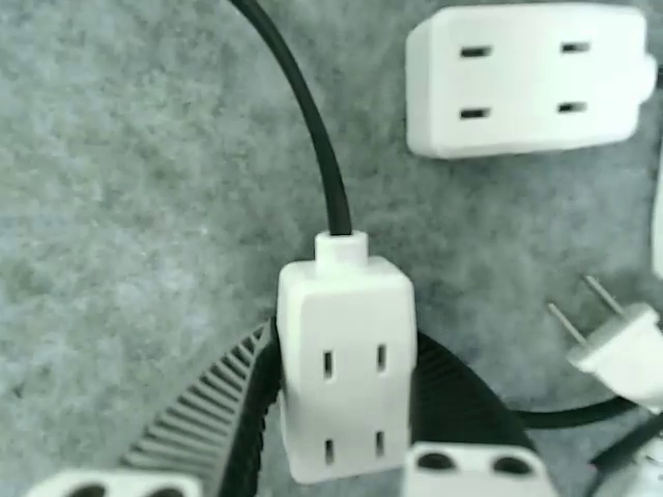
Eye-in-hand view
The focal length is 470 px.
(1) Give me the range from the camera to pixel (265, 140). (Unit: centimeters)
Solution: 11.7 centimeters
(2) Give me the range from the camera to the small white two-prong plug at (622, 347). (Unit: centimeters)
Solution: 12.7 centimeters
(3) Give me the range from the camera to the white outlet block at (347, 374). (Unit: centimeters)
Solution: 10.2 centimeters
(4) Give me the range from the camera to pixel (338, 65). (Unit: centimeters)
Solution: 11.5 centimeters
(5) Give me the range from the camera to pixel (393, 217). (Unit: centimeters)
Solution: 12.5 centimeters
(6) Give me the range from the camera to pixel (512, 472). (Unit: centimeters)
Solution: 7.4 centimeters
